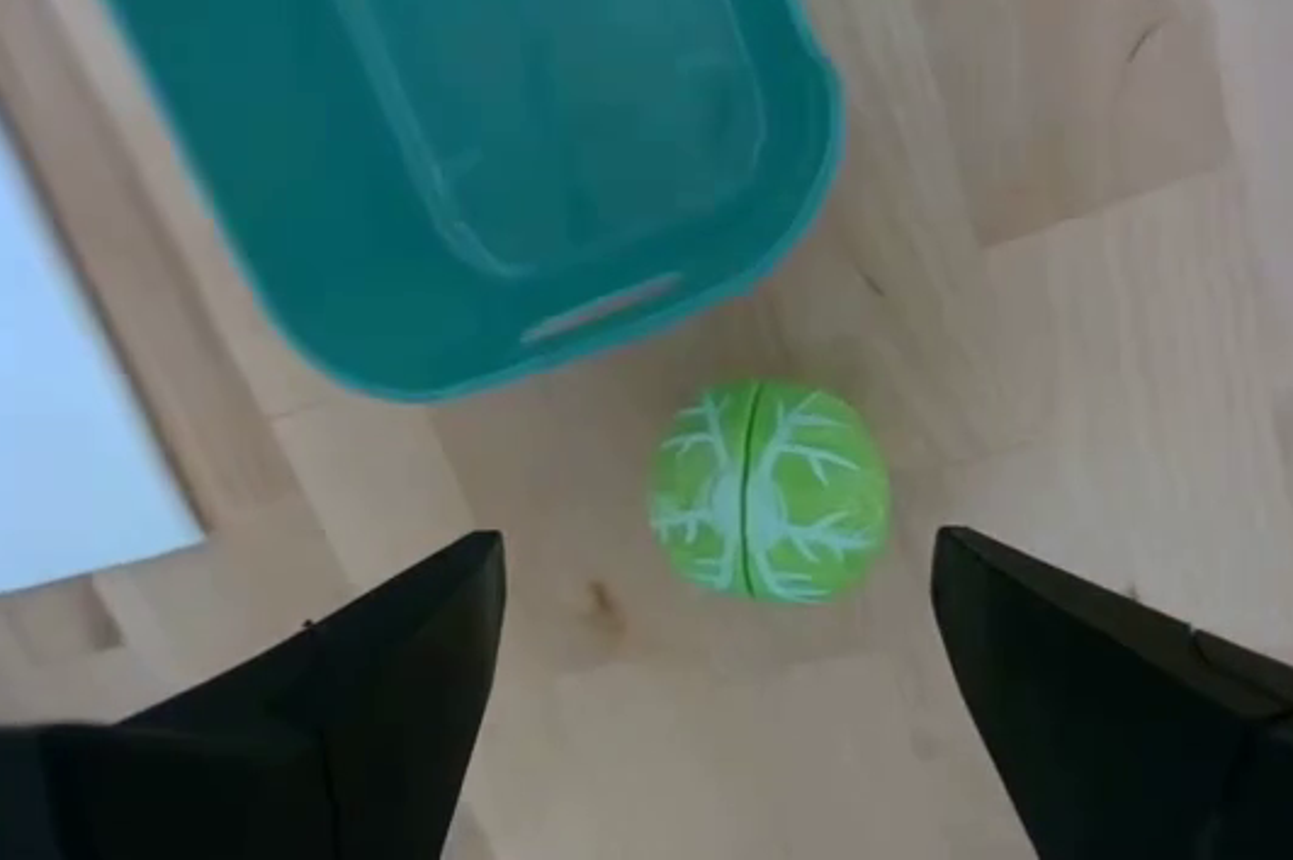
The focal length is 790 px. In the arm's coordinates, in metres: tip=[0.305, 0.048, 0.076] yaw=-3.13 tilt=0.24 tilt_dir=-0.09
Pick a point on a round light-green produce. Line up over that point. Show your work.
Round light-green produce: pixel (769, 499)
Spot straight below the gripper: (752, 445)
Offset right in the picture ≈ 0.005 m
Offset up in the picture ≈ -0.009 m
Picture right, in the arm's axes = (cos(yaw), sin(yaw)) = (cos(-3.13), sin(-3.13)) = (-1.000, -0.012)
Picture up, in the arm's axes = (-sin(yaw), cos(yaw)) = (0.012, -1.000)
Move = offset right × picture right + offset up × picture up = 0.005 × (-1.000, -0.012) + (-0.009) × (0.012, -1.000) = (-0.005, 0.009) m
Goal = tip + move = (0.305, 0.048) + (-0.005, 0.009) = (0.300, 0.057) m
Distance to move = √((-0.005)² + 0.009²) = 0.010 m
Lined up already (within 0.02 m)? 0.010 < 0.02, so yes
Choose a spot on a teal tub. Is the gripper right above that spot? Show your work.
Teal tub: pixel (516, 166)
Spot straight below the gripper: (752, 445)
Offset right in the picture ≈ -0.058 m
Offset up in the picture ≈ 0.051 m
Picture right, in the arm's axes = (cos(yaw), sin(yaw)) = (cos(-3.13), sin(-3.13)) = (-1.000, -0.012)
Picture up, in the arm's axes = (-sin(yaw), cos(yaw)) = (0.012, -1.000)
Move = offset right × picture right + offset up × picture up = -0.058 × (-1.000, -0.012) + 0.051 × (0.012, -1.000) = (0.059, -0.050) m
Goal = tip + move = (0.305, 0.048) + (0.059, -0.050) = (0.364, -0.002) m
Distance to move = √(0.059² + (-0.050)²) = 0.077 m
Lined up (within 0.02 m)? 0.077 ≥ 0.02, so no
